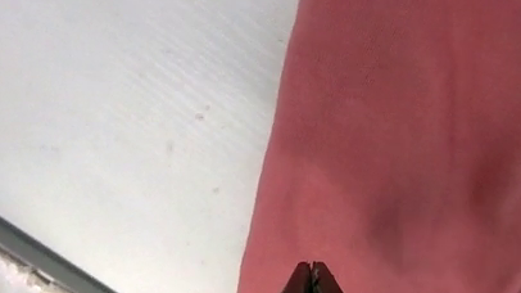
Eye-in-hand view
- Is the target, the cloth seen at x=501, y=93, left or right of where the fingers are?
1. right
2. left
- 1.
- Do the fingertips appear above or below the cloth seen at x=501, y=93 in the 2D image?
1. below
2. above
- 1.
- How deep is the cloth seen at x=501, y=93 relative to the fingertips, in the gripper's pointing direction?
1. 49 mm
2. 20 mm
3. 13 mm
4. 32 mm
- 4.
